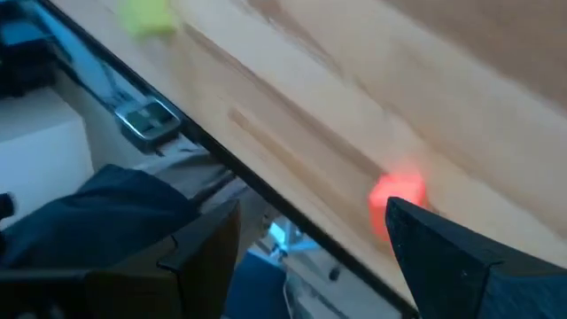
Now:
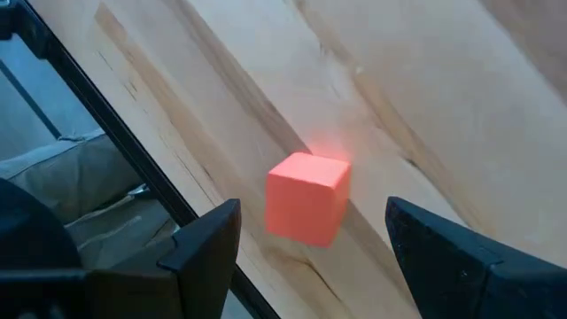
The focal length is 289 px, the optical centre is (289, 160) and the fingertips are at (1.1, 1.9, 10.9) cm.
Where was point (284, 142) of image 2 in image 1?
[373, 173]
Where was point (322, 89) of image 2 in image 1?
[390, 135]
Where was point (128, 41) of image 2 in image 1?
[249, 125]
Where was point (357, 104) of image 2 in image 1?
[417, 141]
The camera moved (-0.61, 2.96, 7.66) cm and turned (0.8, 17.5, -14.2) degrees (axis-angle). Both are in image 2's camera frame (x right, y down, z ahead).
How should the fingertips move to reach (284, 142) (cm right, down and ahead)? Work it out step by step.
In image 1: (373, 173)
Lens distortion: small
Without the rotation = (373, 173) rotated by (-0.8, -17.5, 14.2) degrees = (277, 185)
Disparity in y = 185 - 142 = 43 px
Pixels from centre = 185 - 160 = 25 px
Depth = (focal length · move down - pixels from centre · move ahead) / disparity = (289 · 2.96 - 25 · 7.66) / 43 = (855.44 - 191.5) / 43 = 663.94 / 43 = 15.4 cm
Right of the camera = (x - centre x) · depth / focal length = (284 - 289) · 15.4 / 289 = -0.3 cm
Down from the camera = (y - centre y) · depth / focal length = (142 - 160) · 15.4 / 289 = -1.0 cm
From the fingertips = (right, down, depth) - fingertips = (-0.3, -1.0, 15.4) - (1.1, 1.9, 10.9) = (-1.4, -2.9, 4.5) cm
Between the fingers? no
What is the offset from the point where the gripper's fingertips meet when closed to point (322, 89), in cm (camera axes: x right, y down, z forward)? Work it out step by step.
In image 1: (390, 135)
Lens distortion: small
Without the rotation = (390, 135) rotated by (-0.8, -17.5, 14.2) degrees = (301, 154)
Disparity in y = 154 - 89 = 65 px
Pixels from centre = 154 - 160 = -6 px
Depth = (focal length · move down - pixels from centre · move ahead) / disparity = (289 · 2.96 - (-6) · 7.66) / 65 = (855.44 - (-45.96)) / 65 = 901.4 / 65 = 13.9 cm
Right of the camera = (x - centre x) · depth / focal length = (322 - 289) · 13.9 / 289 = 1.6 cm
Down from the camera = (y - centre y) · depth / focal length = (89 - 160) · 13.9 / 289 = -3.4 cm
From the fingertips = (right, down, depth) - fingertips = (1.6, -3.4, 13.9) - (1.1, 1.9, 10.9) = (0.5, -5.3, 3.0) cm
Between the fingers? no
